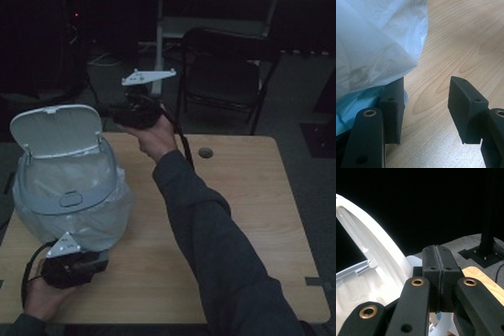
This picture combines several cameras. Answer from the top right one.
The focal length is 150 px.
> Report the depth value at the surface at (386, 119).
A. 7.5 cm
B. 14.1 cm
A
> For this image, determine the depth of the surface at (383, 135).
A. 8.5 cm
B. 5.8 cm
B
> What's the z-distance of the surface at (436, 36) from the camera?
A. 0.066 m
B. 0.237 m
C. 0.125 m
B
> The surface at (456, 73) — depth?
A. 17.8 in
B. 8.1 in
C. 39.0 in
B
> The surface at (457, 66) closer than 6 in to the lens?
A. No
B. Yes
A
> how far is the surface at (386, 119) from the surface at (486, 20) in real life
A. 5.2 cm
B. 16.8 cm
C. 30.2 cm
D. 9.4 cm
C
